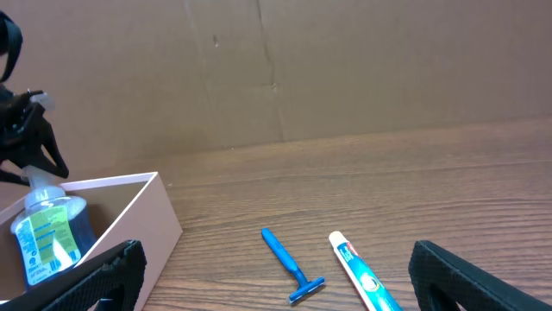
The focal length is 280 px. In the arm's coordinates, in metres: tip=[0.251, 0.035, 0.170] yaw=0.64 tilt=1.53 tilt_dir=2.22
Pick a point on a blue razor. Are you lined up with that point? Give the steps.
Blue razor: pixel (307, 286)
Spot straight below the gripper: below the picture
Gap right in the picture ≈ 0.003 m
Gap up in the picture ≈ 0.124 m
Picture right, in the arm's axes = (cos(yaw), sin(yaw)) = (cos(0.64), sin(0.64)) = (0.802, 0.597)
Picture up, in the arm's axes = (-sin(yaw), cos(yaw)) = (-0.597, 0.802)
Move = gap right × picture right + gap up × picture up = 0.003 × (0.802, 0.597) + 0.124 × (-0.597, 0.802) = (-0.072, 0.101) m
Target = tip + move = (0.251, 0.035) + (-0.072, 0.101) = (0.179, 0.136) m
Distance to move = √((-0.072)² + 0.101²) = 0.124 m
Lined up (within 0.02 m)? 0.124 ≥ 0.02, so no
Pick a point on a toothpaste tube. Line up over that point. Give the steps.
Toothpaste tube: pixel (376, 297)
Spot straight below the gripper: below the picture
Gap right in the picture ≈ 0.064 m
Gap up in the picture ≈ 0.097 m
Picture right, in the arm's axes = (cos(yaw), sin(yaw)) = (cos(0.64), sin(0.64)) = (0.802, 0.597)
Picture up, in the arm's axes = (-sin(yaw), cos(yaw)) = (-0.597, 0.802)
Move = gap right × picture right + gap up × picture up = 0.064 × (0.802, 0.597) + 0.097 × (-0.597, 0.802) = (-0.007, 0.116) m
Target = tip + move = (0.251, 0.035) + (-0.007, 0.116) = (0.244, 0.151) m
Distance to move = √((-0.007)² + 0.116²) = 0.116 m
Already lined up (within 0.02 m)? 0.116 ≥ 0.02, so no
